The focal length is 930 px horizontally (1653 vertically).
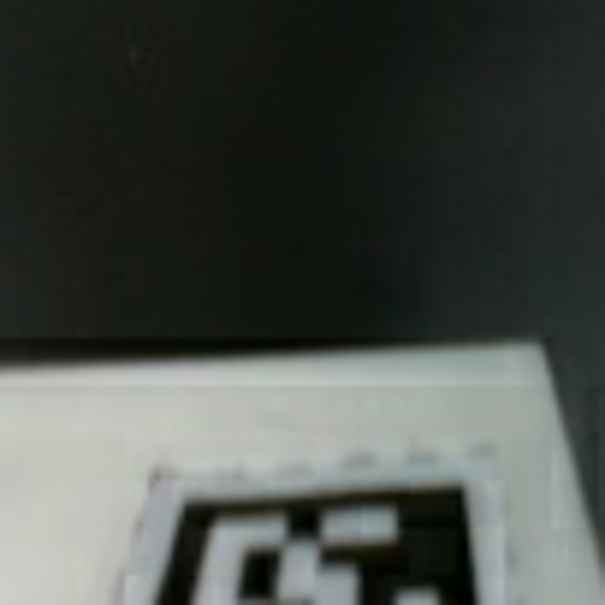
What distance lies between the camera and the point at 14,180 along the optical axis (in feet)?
0.435

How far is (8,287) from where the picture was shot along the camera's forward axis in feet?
0.444

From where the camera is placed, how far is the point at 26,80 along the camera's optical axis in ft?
0.427

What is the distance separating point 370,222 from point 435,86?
0.014 metres

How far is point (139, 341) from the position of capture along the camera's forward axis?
5.33 inches

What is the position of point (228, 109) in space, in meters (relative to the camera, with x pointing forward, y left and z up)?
(0.128, 0.010, 0.014)

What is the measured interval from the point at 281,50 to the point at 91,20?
0.024 m

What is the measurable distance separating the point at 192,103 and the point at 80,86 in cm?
1.5

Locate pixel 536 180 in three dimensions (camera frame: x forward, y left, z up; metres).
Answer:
(0.126, -0.032, 0.009)

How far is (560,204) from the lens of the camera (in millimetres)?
126

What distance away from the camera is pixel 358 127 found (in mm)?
127

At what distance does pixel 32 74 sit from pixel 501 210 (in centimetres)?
6.3

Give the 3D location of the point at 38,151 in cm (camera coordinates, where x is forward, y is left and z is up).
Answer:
(13.2, 3.5, 1.1)

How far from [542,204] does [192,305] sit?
0.049m

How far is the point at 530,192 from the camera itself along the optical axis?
12.6 centimetres

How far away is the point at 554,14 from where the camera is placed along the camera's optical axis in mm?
122

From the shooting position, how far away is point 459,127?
4.94 inches
